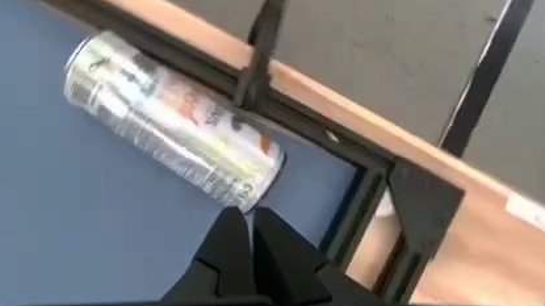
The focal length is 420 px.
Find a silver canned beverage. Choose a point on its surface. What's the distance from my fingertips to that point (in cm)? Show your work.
Where the fingertips would meet: at (252, 224), depth ≈ 10.9 cm
Silver canned beverage: at (155, 107), depth ≈ 26.1 cm
Forward = object depth - fingertip depth = 26.1 - 10.9 = 15.2 cm
Right of the fingertips ≈ -4.5 cm
Down from the fingertips ≈ -4.6 cm
Total distance = √(forward² + right² + down²) = √(15.2² + (-4.5)² + (-4.6)²) = 16.5 cm
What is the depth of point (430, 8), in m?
1.098
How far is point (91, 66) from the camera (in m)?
0.261
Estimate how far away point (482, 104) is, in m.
1.100
